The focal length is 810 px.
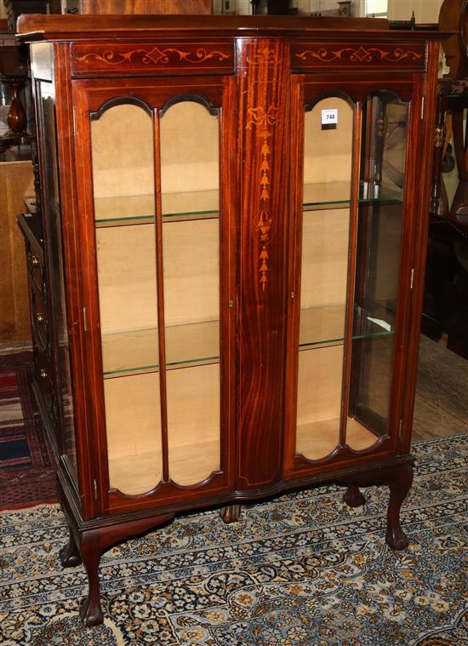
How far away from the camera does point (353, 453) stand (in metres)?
2.41

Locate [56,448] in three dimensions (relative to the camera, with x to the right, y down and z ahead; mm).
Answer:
(-547, 386, 2502)

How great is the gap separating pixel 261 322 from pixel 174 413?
348 millimetres

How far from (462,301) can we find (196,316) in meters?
2.60

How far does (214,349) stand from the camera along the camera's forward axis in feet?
7.13

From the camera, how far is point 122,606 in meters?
2.31

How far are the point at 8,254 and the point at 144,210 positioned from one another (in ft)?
7.51

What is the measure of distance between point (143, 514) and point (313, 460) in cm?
52

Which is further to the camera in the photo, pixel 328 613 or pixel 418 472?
pixel 418 472

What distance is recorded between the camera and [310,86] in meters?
2.00

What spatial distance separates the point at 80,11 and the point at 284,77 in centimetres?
57

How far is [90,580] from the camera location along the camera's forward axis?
2.21m

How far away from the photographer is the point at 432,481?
2996mm

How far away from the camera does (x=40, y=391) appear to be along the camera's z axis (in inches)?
133

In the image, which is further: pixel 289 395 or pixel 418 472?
pixel 418 472

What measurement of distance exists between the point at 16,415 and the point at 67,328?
1655 millimetres

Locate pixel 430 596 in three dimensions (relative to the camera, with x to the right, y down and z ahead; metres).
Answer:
(0.57, 0.79, 2.35)

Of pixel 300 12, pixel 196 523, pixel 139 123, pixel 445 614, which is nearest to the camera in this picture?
pixel 139 123

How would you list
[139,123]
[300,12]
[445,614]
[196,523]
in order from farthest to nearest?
[300,12]
[196,523]
[445,614]
[139,123]

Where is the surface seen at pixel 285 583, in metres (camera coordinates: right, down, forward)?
(0.15, 0.77, 2.41)

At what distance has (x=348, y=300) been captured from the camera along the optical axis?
2299mm

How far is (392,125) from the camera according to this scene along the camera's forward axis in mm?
2182

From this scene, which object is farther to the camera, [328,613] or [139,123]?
[328,613]
